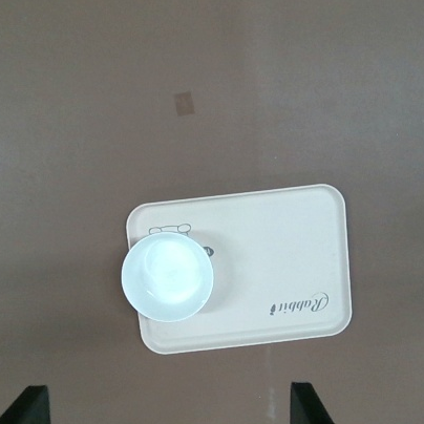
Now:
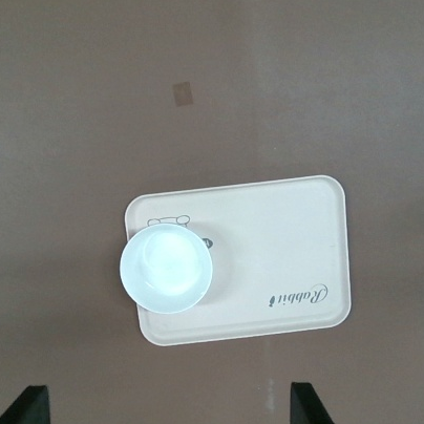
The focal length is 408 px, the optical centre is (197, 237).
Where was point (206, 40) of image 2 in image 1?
[207, 51]
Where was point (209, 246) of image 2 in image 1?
[210, 254]
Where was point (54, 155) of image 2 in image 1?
[56, 164]
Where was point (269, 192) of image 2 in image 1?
[269, 201]
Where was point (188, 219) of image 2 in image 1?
[189, 228]
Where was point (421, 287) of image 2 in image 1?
[422, 295]
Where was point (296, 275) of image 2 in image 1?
[297, 283]
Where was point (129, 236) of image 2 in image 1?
[131, 244]
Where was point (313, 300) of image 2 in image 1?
[314, 309]
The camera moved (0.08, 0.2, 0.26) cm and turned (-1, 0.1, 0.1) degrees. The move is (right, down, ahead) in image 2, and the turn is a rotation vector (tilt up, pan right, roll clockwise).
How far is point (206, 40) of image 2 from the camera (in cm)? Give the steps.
Same point in image 1: (207, 51)
Lens distortion: small
With the camera's turn undone = (207, 51) rotated by (1, -0.1, -0.1) degrees = (206, 42)
Shift in y = 42 - 40 = 2 px, too small to triangulate
Estimated depth ≈ 53.7 cm
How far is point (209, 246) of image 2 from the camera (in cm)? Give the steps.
Same point in image 1: (210, 254)
Lens distortion: small
With the camera's turn undone = (210, 254) rotated by (1, -0.1, -0.1) degrees = (209, 247)
Shift in y = 247 - 246 = 1 px, too small to triangulate
Estimated depth ≈ 57.5 cm
